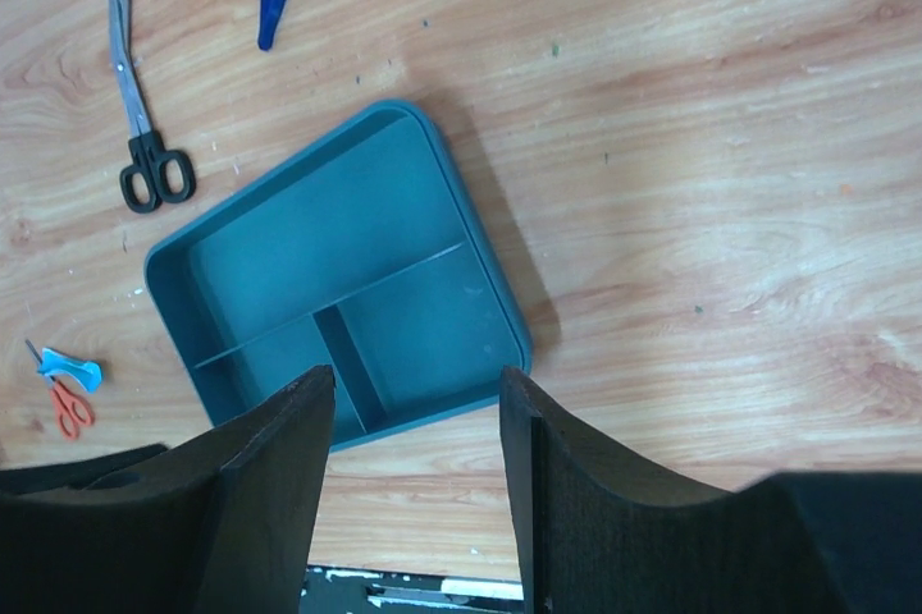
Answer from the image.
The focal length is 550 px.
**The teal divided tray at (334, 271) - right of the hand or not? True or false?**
false

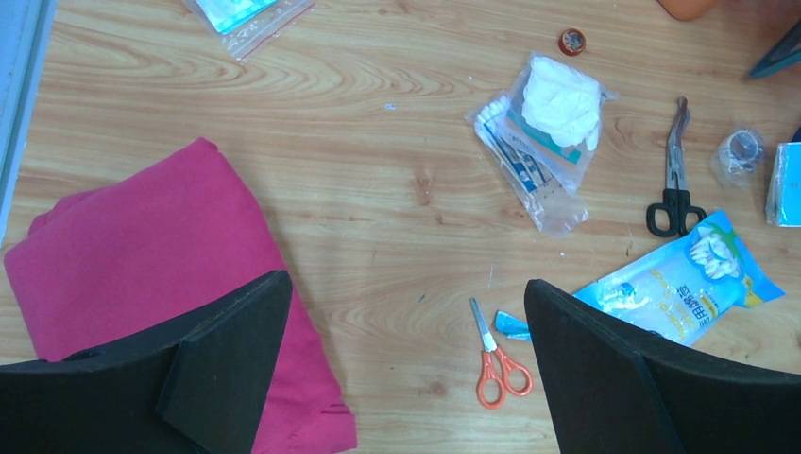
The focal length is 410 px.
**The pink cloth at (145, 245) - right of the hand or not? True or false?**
false

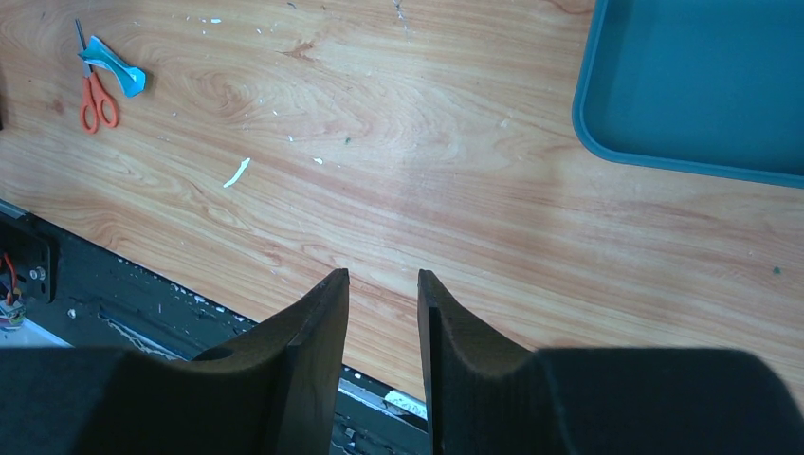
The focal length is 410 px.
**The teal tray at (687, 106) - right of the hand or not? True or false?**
true

